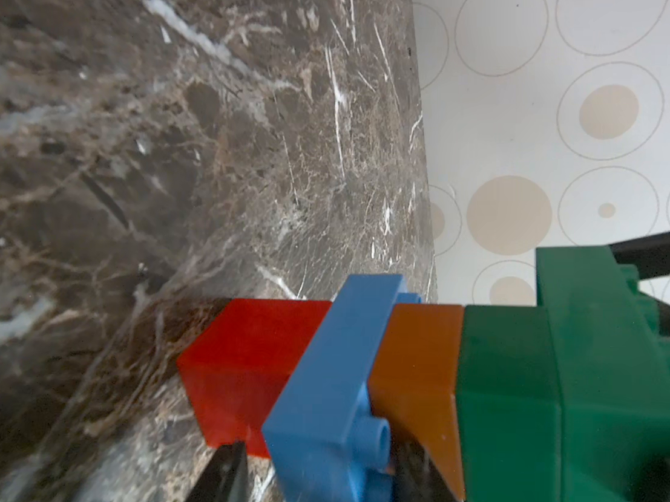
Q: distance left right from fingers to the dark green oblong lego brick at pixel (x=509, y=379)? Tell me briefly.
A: My estimate is 4.0 centimetres right.
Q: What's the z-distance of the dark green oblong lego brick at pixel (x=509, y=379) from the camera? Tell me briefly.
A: About 8.5 centimetres from the camera.
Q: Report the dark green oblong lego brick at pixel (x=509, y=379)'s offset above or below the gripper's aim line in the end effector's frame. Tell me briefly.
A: That's 2.4 centimetres up, gripper frame.
